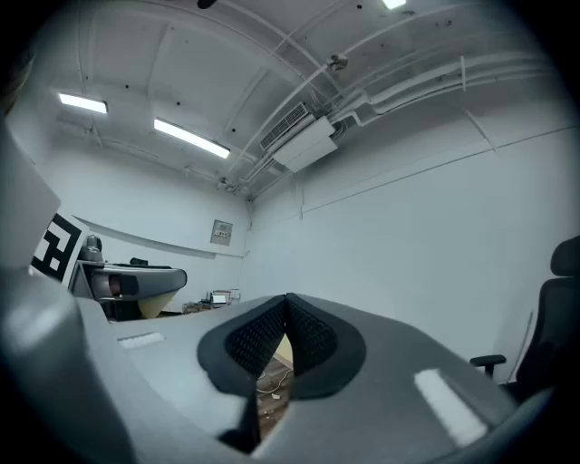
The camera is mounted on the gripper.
Q1. Where along the depth axis is point 185,259, counting from the camera?
A1. About 2.37 m.

Q2. distance point 288,147 and point 334,223
A2. I'd say 1.18 m.

Q3. Range to point 280,141?
A3. Roughly 1.66 m.

